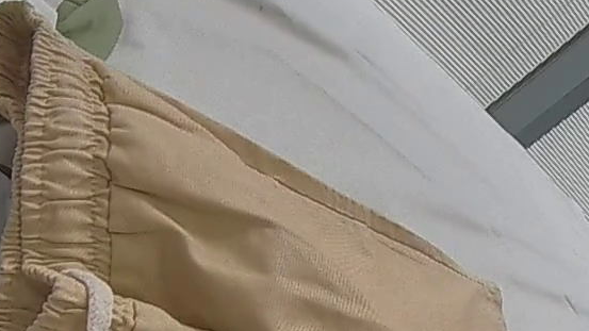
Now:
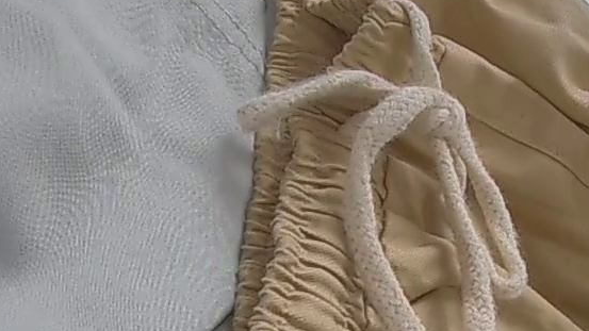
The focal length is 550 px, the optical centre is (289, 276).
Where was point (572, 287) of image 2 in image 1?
out of view
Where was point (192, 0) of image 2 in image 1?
out of view
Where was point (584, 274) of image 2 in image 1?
out of view
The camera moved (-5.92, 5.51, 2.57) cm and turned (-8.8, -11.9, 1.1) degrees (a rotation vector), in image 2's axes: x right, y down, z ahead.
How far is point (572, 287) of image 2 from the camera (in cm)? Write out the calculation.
Same point in image 1: out of view, so can't triangulate
Estimated depth: about 17.7 cm
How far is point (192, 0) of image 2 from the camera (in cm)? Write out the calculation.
Same point in image 1: out of view, so can't triangulate
Estimated depth: about 13.2 cm
